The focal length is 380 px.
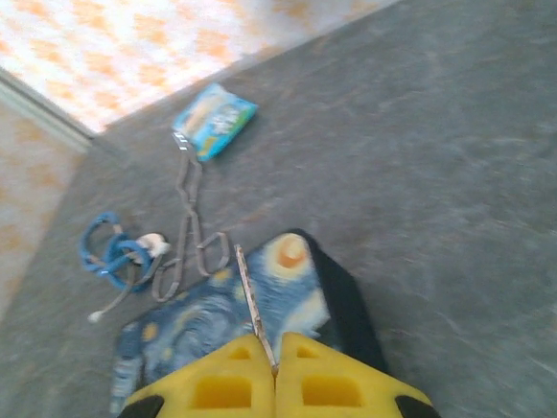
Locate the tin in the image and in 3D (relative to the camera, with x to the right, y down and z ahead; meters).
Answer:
[208, 322], at (-0.044, 0.071, 0.234)

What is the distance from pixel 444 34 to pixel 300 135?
163 mm

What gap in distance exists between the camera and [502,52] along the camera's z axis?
0.982 feet

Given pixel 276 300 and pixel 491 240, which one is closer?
pixel 276 300

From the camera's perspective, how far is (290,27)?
20.05 inches

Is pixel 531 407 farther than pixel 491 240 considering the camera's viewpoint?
No

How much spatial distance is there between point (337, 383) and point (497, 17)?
1.191 ft

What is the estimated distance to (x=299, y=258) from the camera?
218 millimetres

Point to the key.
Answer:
(252, 304)

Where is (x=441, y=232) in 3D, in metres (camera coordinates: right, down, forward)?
(0.112, 0.016, 0.256)

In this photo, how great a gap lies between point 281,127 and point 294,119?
18 mm

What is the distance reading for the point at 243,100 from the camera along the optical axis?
1.548 feet

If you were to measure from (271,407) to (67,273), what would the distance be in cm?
57.9

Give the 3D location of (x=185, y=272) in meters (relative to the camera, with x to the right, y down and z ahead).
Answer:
(-0.098, 0.067, 0.392)

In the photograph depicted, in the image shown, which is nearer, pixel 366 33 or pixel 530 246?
pixel 530 246

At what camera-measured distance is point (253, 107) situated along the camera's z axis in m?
0.445

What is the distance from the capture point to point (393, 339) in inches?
9.44

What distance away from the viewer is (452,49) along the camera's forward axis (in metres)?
0.331

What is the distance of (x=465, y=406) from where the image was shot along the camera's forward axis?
0.201 metres
